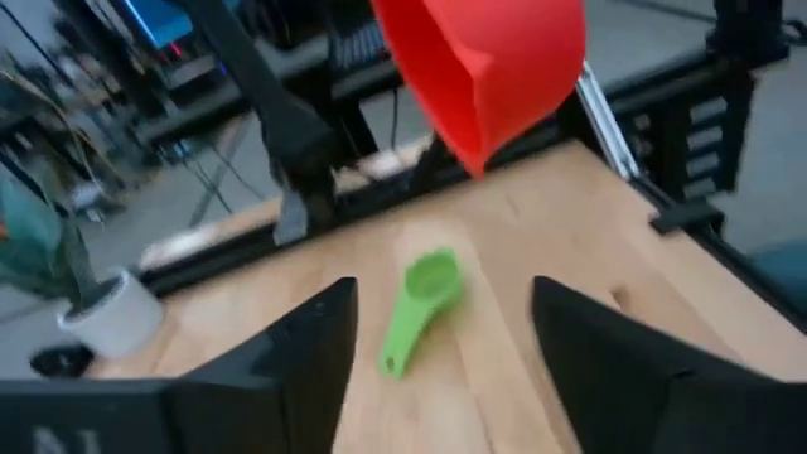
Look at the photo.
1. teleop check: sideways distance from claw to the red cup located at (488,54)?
Right by 1.3 centimeters
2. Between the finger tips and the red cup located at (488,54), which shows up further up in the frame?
The red cup located at (488,54)
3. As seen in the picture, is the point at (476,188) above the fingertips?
Yes
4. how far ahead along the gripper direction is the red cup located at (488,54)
2.7 centimeters
